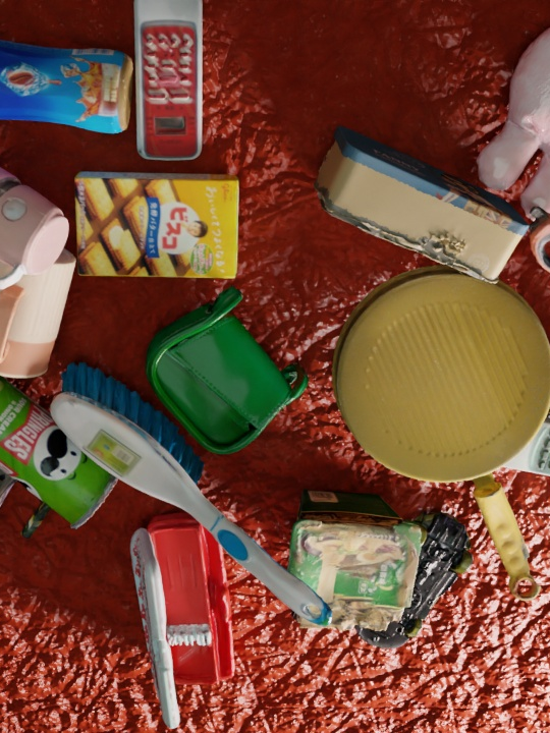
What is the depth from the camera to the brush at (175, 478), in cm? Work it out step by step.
Edges: (54, 396), (331, 612)
Physical size across the view ≈ 31.5 cm
Size in the image = √((331 − 54)² + (612 − 396)²) = 351 px
Focal length ≈ 930 px
Depth = focal length × physical size / size in the image = 930 × 31.5 / 351 = 83.5 cm
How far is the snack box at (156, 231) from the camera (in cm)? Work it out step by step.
Edges: (75, 223), (238, 227)
Physical size across the view ≈ 14.1 cm
Size in the image = √((238 − 75)² + (227 − 223)²) = 163 px
Depth = focal length × physical size / size in the image = 930 × 14.1 / 163 = 80.4 cm
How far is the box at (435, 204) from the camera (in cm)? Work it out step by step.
Edges: (320, 164), (513, 250)
Physical size across the view ≈ 17.5 cm
Size in the image = √((513 − 320)² + (250 − 164)²) = 211 px
Depth = focal length × physical size / size in the image = 930 × 17.5 / 211 = 77.1 cm
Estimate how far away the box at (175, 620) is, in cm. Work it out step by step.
Edges: (140, 527), (177, 727)
Physical size across the view ≈ 20.1 cm
Size in the image = √((177 − 140)² + (727 − 527)²) = 203 px
Depth = focal length × physical size / size in the image = 930 × 20.1 / 203 = 92.1 cm
